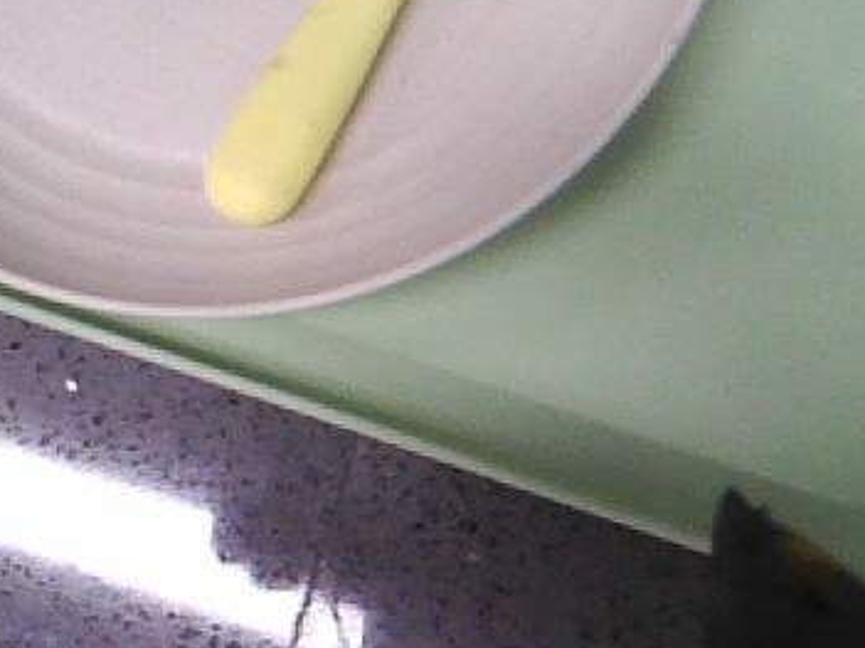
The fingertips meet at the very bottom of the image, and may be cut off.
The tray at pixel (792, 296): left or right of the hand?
right

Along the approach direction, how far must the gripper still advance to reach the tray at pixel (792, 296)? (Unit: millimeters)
148

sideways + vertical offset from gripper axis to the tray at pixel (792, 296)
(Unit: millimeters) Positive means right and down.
99, 22

